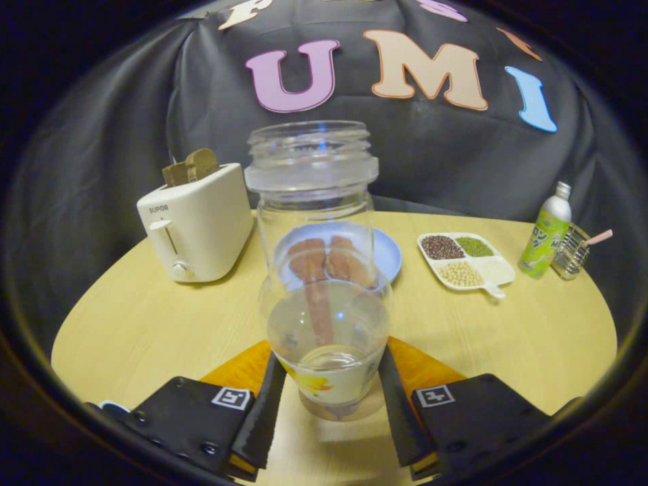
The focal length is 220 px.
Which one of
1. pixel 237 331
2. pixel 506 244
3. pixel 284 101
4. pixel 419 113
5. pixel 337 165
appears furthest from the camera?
pixel 284 101

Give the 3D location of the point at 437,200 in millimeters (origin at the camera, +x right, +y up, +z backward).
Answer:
(334, 148, -587)

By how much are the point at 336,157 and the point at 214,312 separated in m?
0.281

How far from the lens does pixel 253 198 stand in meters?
0.680

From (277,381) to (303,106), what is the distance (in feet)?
2.179

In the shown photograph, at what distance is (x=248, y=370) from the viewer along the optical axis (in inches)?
3.63

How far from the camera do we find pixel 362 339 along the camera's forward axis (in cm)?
8.3

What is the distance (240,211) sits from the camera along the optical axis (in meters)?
0.385

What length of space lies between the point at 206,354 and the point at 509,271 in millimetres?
457

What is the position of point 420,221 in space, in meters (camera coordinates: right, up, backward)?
(0.211, 0.056, -0.454)

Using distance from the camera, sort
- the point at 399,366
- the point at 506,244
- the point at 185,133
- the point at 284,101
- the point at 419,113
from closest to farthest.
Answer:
the point at 399,366, the point at 506,244, the point at 419,113, the point at 284,101, the point at 185,133

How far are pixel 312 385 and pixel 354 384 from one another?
2.3cm

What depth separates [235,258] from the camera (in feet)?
1.132

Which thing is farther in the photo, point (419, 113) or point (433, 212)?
point (433, 212)

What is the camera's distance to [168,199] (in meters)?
0.223

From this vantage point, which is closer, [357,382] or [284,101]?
[357,382]

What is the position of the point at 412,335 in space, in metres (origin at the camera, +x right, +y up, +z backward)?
(0.097, -0.117, -0.210)

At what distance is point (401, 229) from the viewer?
427 mm

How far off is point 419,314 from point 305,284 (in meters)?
0.215

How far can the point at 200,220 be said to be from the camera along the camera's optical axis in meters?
0.257

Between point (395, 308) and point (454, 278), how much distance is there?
10.6cm

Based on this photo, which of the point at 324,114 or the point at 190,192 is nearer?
the point at 190,192

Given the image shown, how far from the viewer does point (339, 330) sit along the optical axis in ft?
0.266
